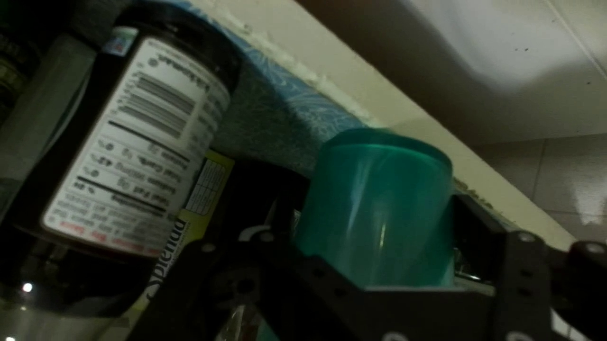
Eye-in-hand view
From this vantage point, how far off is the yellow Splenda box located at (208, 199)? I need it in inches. approx. 12.8 inches
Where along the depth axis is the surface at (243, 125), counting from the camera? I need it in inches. approx. 8.5 inches
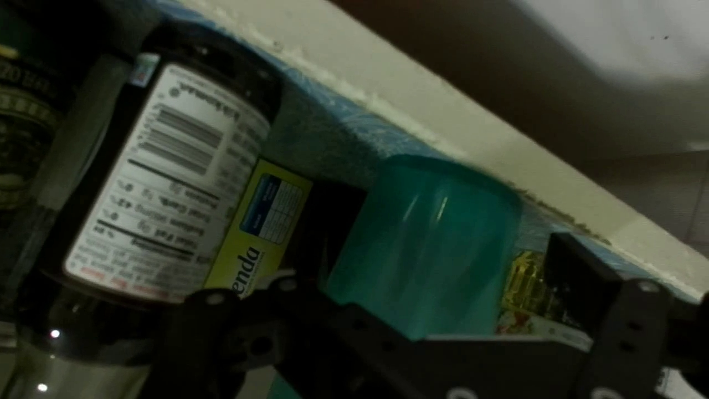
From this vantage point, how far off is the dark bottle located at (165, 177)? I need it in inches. approx. 4.3 inches
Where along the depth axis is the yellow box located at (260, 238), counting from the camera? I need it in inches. approx. 13.0 inches
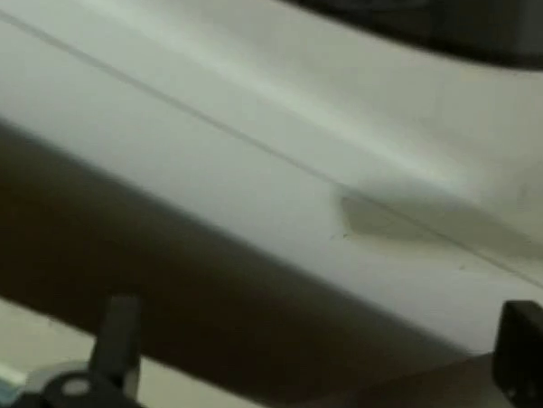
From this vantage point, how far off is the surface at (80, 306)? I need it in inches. approx. 15.8 inches
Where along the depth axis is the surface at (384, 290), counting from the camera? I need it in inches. approx. 11.8 inches
